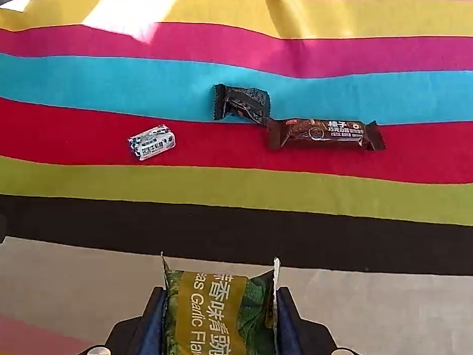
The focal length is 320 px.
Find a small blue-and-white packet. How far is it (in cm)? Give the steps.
Location: (151, 142)
Opposite edges: (131, 151), (173, 133)
Size in the image = √((173 - 131)² + (151 - 133)²) = 46 px
True size ≈ 4.1 cm
Depth = focal length × true size / size in the image = 320 × 4.1 / 46 = 28.5 cm
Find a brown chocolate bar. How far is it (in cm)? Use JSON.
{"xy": [323, 134], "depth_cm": 26.2}
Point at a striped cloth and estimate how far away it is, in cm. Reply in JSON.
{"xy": [65, 103], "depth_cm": 32.4}
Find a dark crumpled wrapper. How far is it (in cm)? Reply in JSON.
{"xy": [242, 103], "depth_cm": 29.8}
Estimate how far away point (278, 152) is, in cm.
26.1
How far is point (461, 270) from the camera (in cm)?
16.4
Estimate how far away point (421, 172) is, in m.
0.234
